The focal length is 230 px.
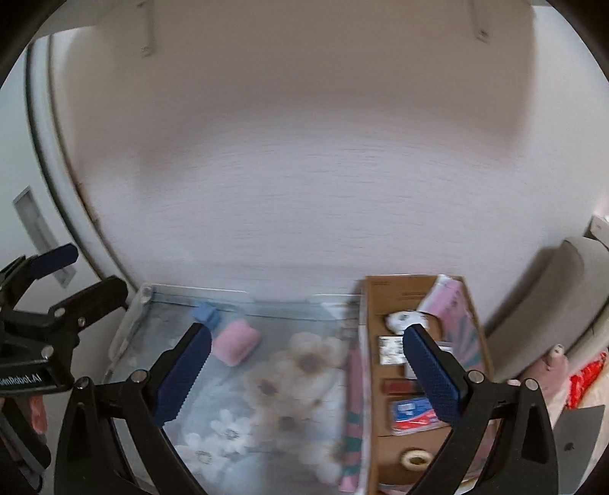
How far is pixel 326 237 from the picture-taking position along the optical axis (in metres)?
0.36

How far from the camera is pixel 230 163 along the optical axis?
0.994 ft

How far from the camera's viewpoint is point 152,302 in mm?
484

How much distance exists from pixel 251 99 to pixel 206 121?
7.2 centimetres

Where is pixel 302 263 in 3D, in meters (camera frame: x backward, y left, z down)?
(-0.398, 0.003, 0.014)

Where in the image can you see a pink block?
(236, 341)

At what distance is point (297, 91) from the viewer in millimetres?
232

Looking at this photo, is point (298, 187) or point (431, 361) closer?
point (431, 361)

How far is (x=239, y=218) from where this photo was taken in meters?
0.36

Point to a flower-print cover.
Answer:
[267,381]

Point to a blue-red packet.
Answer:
(411, 413)

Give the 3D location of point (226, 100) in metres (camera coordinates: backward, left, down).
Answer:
(-0.244, 0.102, -0.201)

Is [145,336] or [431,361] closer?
[431,361]

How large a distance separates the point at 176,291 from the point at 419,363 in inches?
21.19

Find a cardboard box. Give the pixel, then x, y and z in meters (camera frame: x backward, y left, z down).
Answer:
[381,293], at (-0.391, -0.134, 0.067)

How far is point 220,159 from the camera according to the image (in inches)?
11.79

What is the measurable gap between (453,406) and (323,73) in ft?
1.00

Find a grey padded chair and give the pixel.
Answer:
[552, 297]

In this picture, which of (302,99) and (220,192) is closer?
(302,99)

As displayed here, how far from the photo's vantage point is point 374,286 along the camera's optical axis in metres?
0.39

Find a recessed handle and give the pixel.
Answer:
(38,229)

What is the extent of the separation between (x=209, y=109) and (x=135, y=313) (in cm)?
46.6

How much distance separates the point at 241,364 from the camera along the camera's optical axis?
37.2cm
